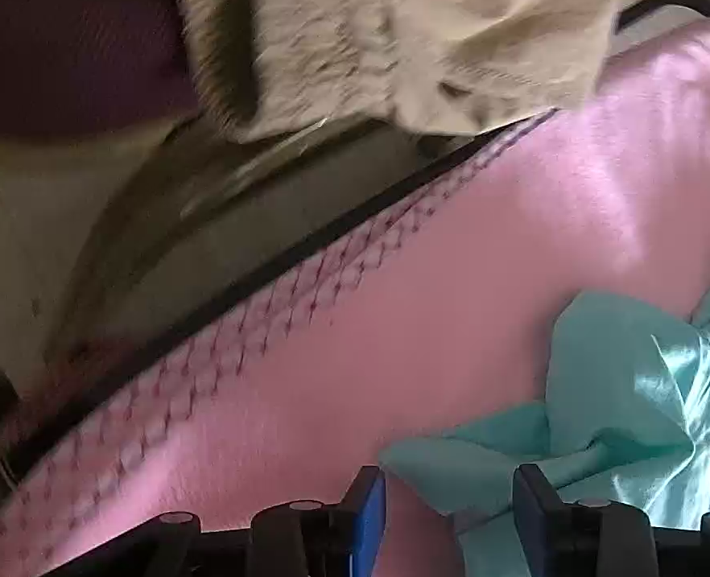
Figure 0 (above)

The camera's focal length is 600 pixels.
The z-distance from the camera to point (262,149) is 17.1 centimetres.
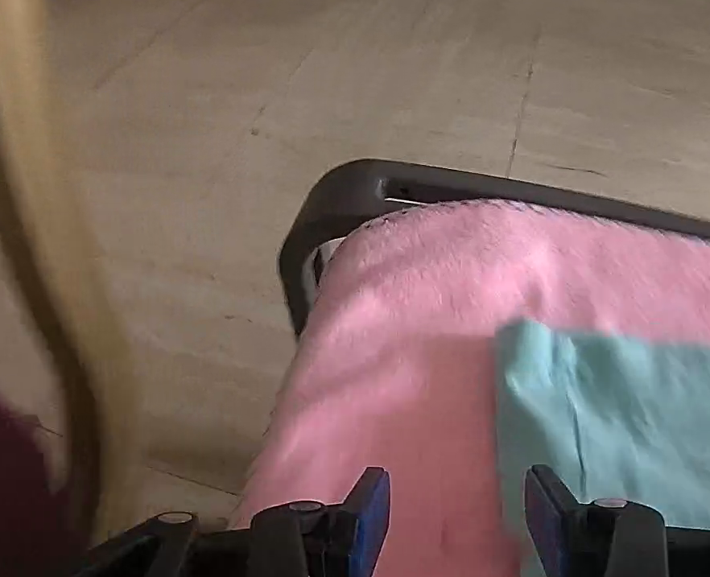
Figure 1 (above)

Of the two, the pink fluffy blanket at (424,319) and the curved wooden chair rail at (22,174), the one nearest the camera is the curved wooden chair rail.
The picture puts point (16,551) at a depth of 16.9 centimetres.
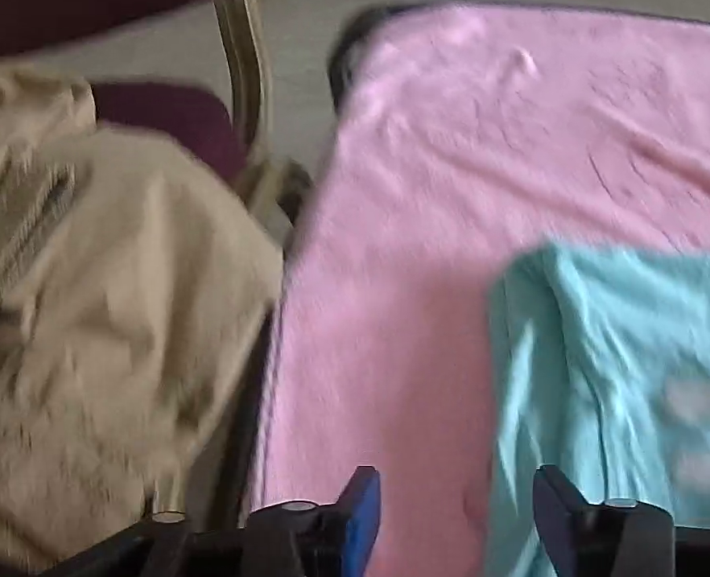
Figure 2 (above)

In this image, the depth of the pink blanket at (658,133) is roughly 34.6 centimetres.
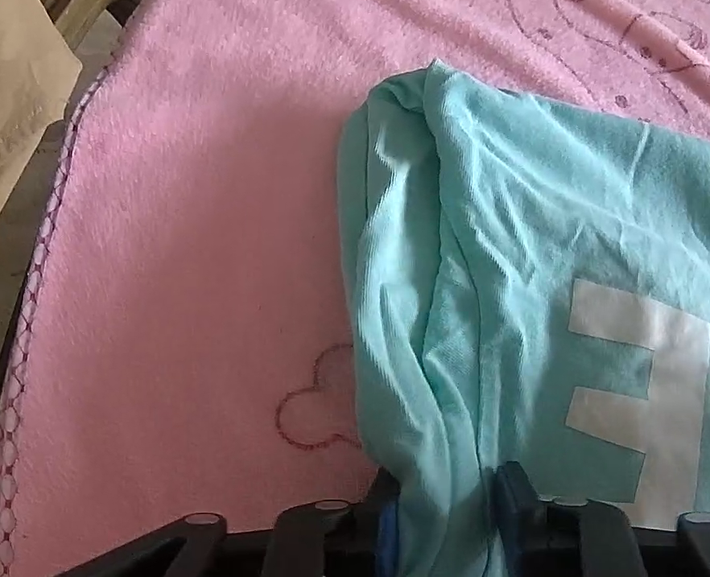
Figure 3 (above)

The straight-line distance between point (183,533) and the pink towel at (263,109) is 16.3 centimetres.
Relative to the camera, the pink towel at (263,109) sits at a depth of 21.5 centimetres.
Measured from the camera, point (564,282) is 17.1 centimetres away.
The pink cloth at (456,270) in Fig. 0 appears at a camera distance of 20.5 centimetres.
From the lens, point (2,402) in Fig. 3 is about 16.5 centimetres away.
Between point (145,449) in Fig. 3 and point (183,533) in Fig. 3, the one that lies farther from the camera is point (145,449) in Fig. 3.
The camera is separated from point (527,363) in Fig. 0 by 21.2 centimetres.
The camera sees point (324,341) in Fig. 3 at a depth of 18.0 centimetres.
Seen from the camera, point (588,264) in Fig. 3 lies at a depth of 17.4 centimetres.
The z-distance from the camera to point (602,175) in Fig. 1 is 88.1 centimetres.
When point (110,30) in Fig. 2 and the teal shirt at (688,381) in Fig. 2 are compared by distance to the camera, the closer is the teal shirt at (688,381) in Fig. 2.
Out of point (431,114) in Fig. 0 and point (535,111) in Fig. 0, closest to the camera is point (431,114) in Fig. 0.
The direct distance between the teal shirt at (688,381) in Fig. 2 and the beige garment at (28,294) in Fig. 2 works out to 27.9 centimetres.
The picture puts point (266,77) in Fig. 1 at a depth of 113.9 centimetres.
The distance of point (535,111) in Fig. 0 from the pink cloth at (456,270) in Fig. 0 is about 6.4 centimetres.
